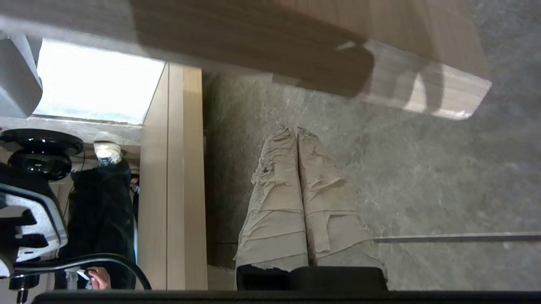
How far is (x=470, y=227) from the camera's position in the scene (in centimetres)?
20.5

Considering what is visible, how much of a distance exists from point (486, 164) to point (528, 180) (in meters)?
0.026

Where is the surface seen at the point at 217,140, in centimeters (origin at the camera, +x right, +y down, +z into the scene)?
(-13.7, -3.0, 69.0)

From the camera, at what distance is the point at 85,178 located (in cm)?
115.5

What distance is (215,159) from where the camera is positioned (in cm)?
70.1

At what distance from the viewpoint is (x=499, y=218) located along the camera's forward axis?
19.0cm

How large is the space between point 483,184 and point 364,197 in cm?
10.9

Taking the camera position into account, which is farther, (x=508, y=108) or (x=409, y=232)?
(x=409, y=232)

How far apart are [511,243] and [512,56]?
0.130 meters

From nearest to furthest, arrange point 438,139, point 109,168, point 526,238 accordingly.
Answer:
point 526,238 → point 438,139 → point 109,168

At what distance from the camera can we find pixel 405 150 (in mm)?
253

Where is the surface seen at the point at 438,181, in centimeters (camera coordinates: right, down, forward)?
(14.0, 2.5, 22.6)

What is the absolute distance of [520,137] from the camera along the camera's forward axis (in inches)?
7.18

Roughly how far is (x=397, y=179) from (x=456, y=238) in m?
0.068

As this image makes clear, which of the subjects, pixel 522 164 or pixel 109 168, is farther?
pixel 109 168

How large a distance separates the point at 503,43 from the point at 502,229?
13.3cm

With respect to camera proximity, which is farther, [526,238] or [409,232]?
[409,232]

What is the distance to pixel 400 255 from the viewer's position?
0.824ft

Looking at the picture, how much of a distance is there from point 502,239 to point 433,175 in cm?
6.4

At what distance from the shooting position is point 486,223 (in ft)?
0.644

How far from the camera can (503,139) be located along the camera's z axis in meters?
0.190

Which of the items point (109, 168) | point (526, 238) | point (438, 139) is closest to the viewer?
point (526, 238)

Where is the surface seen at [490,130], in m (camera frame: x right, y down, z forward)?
(0.161, -0.016, 0.197)
